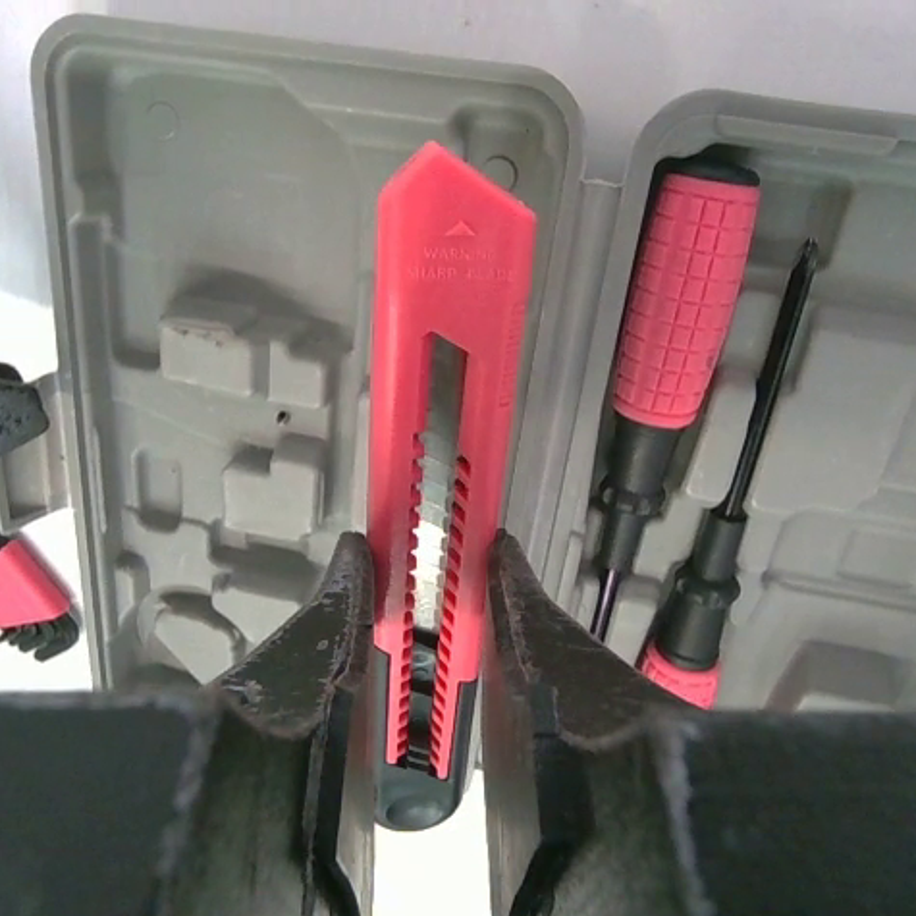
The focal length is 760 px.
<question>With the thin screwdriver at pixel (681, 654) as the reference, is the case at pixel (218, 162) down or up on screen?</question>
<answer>up</answer>
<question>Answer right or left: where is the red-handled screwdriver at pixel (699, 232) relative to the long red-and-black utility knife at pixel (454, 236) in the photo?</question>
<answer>right</answer>
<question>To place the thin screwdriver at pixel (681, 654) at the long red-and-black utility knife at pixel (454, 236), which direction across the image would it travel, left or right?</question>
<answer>left</answer>
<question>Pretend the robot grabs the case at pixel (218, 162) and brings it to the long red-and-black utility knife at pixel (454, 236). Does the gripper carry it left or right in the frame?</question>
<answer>right</answer>
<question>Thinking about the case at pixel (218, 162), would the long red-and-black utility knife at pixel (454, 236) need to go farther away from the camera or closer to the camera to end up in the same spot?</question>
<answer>farther</answer>
